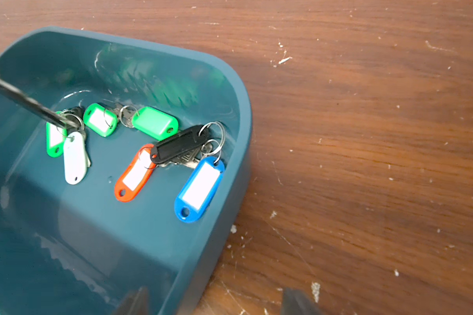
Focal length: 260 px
- If you cut the picture in two and binned the half with the orange-red tag near [132, 180], which half, right or left, did you bin? Answer in JSON.
- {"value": "left"}
- Turned upside down, would this picture show the orange-red tag near [132, 180] on the gripper's right? Answer in JSON.
- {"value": "yes"}
- To move the dark teal storage box near [46, 250] closer to the middle of the picture, which way would it have to go, right or left? Answer in JSON.
- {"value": "right"}
